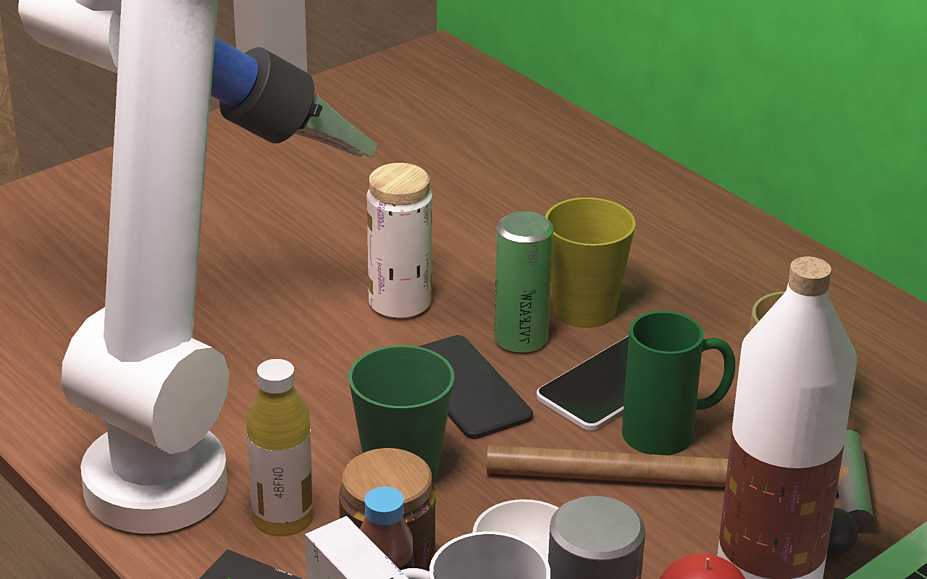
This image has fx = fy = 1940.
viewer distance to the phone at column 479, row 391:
1.81 m.
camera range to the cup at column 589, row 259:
1.86 m.
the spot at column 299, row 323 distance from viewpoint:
1.92 m.
